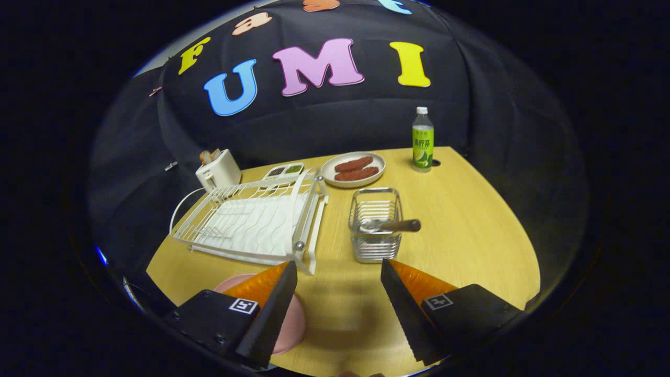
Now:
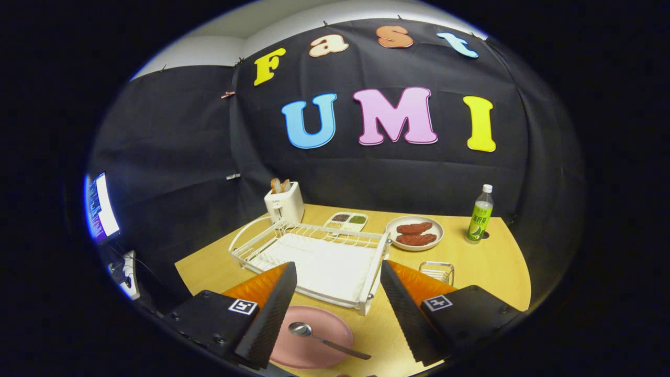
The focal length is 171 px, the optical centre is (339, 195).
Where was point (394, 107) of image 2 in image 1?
[315, 57]
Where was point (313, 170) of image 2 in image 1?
[244, 135]
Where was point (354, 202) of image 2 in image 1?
[289, 155]
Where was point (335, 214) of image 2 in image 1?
[271, 170]
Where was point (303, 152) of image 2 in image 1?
[231, 120]
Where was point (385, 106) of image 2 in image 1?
[305, 58]
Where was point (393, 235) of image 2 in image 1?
[330, 175]
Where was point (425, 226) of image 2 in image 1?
[365, 161]
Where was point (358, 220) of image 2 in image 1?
[294, 169]
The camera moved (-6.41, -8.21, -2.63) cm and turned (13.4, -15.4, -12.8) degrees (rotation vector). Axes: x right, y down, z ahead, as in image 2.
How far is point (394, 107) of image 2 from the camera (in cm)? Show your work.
Match in image 1: (315, 57)
Lens distortion: too large to triangulate
Depth ≈ 61.4 cm
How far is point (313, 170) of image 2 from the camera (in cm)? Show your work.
Match in image 1: (244, 135)
Lens distortion: too large to triangulate
Depth ≈ 86.6 cm
